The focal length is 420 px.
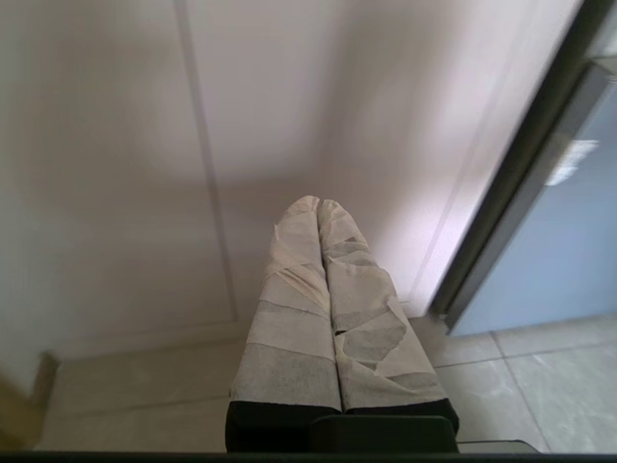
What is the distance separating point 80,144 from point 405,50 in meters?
0.473

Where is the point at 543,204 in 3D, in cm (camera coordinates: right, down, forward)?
(41.2, -4.8, 76.3)

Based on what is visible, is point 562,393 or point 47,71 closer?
point 47,71

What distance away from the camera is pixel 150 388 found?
1.022 meters

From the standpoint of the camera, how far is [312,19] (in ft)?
1.710

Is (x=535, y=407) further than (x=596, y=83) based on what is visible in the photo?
Yes

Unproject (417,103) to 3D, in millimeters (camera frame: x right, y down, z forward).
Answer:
(164, -194, 650)

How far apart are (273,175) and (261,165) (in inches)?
1.25

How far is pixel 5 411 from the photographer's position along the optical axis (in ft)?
2.591

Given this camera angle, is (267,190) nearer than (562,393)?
Yes

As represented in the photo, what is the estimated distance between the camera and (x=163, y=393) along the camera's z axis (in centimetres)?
101.6

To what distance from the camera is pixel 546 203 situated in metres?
0.765

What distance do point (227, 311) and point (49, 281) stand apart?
39.6cm

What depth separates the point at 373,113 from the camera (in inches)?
25.46

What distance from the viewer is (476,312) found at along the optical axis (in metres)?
1.051

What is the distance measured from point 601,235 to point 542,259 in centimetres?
11.6

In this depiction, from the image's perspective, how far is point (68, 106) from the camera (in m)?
0.532

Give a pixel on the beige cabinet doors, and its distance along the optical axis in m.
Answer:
(125,161), 0.618 m
